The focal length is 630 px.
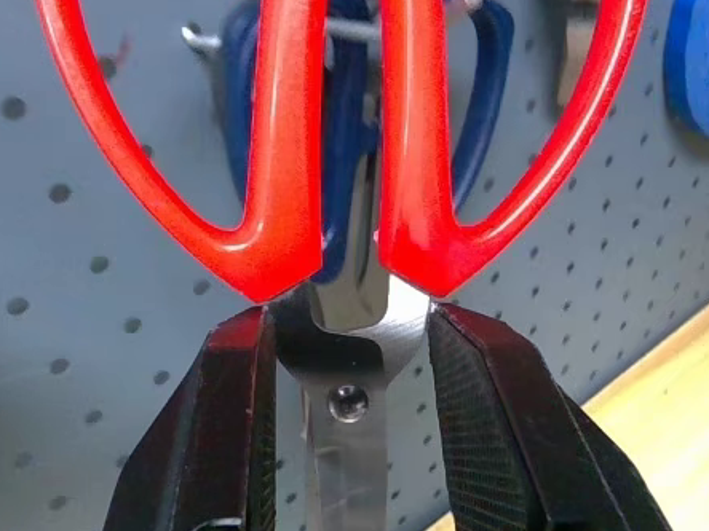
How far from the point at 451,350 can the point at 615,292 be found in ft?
0.952

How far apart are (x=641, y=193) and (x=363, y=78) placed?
216 millimetres

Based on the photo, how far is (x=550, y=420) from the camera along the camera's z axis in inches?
2.86

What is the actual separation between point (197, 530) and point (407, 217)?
53 mm

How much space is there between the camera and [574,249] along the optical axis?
12.31 inches

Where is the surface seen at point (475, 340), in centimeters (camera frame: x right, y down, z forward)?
(1.6, 1.0, 8.7)

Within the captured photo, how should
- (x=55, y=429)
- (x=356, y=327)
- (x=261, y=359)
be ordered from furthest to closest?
(x=55, y=429) > (x=356, y=327) > (x=261, y=359)

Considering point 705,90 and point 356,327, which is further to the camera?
point 705,90

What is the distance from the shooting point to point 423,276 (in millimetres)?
99

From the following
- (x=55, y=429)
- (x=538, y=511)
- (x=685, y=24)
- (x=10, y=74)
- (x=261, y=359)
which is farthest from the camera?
(x=685, y=24)

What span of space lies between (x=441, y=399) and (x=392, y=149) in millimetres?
40

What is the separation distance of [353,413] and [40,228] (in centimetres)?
10.6

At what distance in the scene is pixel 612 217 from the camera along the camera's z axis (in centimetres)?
31.9

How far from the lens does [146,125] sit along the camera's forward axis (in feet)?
0.552

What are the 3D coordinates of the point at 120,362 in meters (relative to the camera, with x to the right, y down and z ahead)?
(-0.076, 0.032, 0.199)

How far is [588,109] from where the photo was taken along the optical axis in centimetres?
9.7

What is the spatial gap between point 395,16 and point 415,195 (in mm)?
25

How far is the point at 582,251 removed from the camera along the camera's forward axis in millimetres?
318

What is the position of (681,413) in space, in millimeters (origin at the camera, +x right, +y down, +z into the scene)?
(182, 83, 367)

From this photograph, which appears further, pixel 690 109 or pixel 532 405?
pixel 690 109

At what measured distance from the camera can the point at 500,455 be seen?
2.84 inches

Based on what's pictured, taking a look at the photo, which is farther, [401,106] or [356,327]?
[356,327]

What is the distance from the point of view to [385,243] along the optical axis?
0.322 feet
